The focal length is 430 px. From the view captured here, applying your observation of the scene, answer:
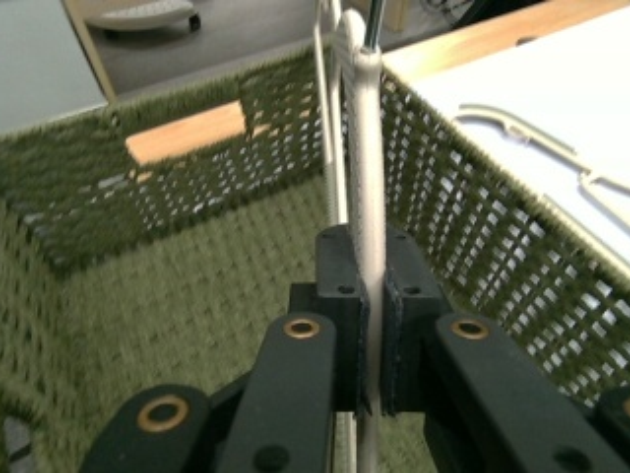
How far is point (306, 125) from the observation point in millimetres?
347

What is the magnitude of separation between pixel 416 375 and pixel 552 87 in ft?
1.68

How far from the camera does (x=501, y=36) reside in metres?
0.58

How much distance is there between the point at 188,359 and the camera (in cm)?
28.1

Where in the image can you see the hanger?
(363,148)

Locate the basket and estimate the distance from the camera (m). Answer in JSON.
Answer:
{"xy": [193, 178], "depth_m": 0.324}

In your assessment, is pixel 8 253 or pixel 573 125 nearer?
pixel 8 253

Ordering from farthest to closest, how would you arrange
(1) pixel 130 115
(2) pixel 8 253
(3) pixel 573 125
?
(3) pixel 573 125 → (1) pixel 130 115 → (2) pixel 8 253

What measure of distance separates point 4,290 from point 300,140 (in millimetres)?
227

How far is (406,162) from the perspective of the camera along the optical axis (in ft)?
0.97

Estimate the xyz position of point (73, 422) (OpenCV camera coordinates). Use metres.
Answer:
(-0.132, 0.102, 0.233)

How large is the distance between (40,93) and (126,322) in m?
1.22

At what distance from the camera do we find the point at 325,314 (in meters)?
0.08

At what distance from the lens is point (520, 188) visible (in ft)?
0.71

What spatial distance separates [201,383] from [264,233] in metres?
0.12

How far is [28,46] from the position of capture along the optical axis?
112.1cm

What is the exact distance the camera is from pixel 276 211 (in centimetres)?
35.5

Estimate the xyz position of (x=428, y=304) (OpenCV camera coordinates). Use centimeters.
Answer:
(2.1, 1.2, 7.8)

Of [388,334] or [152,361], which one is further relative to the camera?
[152,361]
